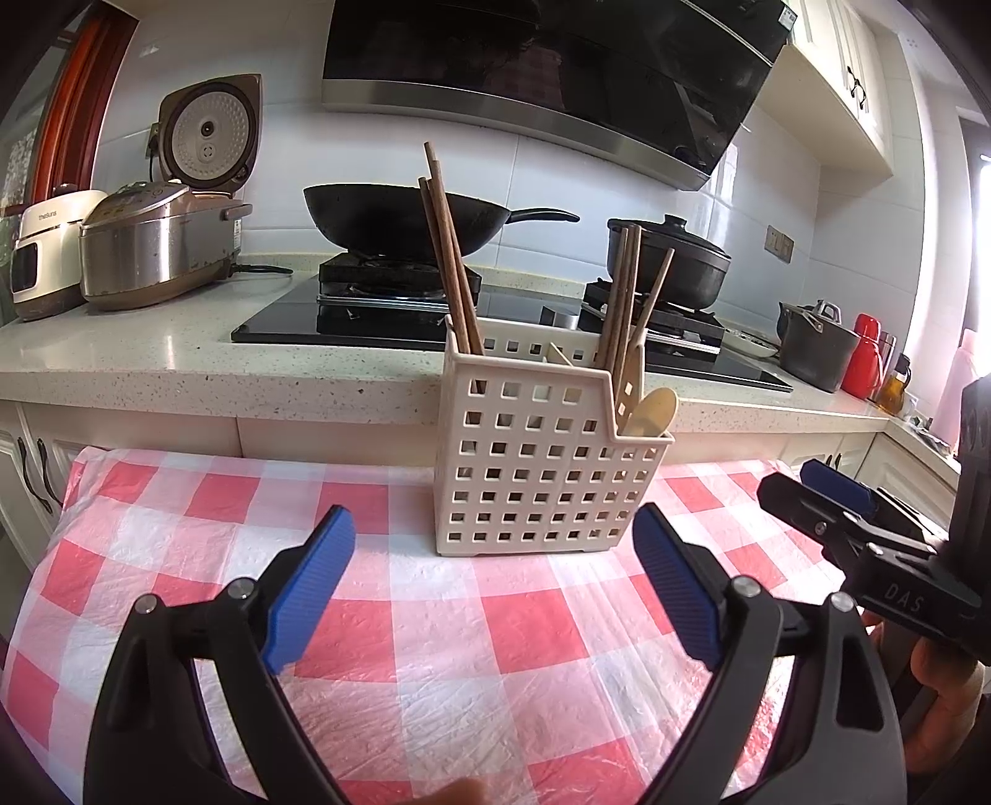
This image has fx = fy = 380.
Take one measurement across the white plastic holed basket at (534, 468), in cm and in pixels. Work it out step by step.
Actual size ≈ 16.2 cm
Opposite edges: (546, 552), (563, 329)
Size in the image = √((563 - 546)² + (552 - 329)²) = 224 px
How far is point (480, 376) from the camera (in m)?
0.191
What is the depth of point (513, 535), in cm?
24.8
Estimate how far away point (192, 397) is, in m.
0.235
